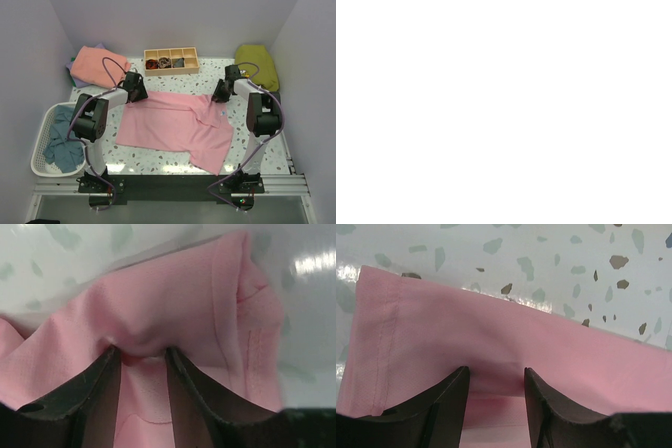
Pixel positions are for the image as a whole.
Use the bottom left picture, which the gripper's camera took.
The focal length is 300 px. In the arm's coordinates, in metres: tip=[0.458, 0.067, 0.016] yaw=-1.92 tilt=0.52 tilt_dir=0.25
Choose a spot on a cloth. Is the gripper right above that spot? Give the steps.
Cloth: pixel (147, 305)
Going straight down, the gripper lands at: (143, 353)
Error right in the picture: about 0.003 m
Error up in the picture: about 0.028 m
Picture right, in the arm's axes = (cos(yaw), sin(yaw)) = (cos(-1.92), sin(-1.92)) = (-0.342, -0.940)
Picture up, in the arm's axes = (-sin(yaw), cos(yaw)) = (0.940, -0.342)
Move = error right * picture right + error up * picture up = 0.003 * (-0.342, -0.940) + 0.028 * (0.940, -0.342) = (0.025, -0.012) m
Target = tip + move = (0.458, 0.067) + (0.025, -0.012) = (0.483, 0.055) m
Length of the move = sqrt(0.025^2 + (-0.012)^2) = 0.028 m
Lined up (within 0.02 m)? 0.028 >= 0.02, so no
